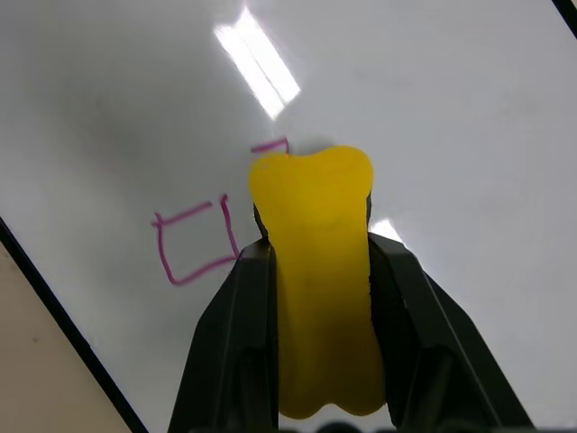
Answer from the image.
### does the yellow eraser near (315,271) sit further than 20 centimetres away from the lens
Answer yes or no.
No

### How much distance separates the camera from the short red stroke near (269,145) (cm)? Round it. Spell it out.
Twelve centimetres

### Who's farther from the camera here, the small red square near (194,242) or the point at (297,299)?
The small red square near (194,242)

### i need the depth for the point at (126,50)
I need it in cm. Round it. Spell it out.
Eleven centimetres

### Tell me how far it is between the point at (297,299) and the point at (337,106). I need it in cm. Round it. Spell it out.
Six centimetres

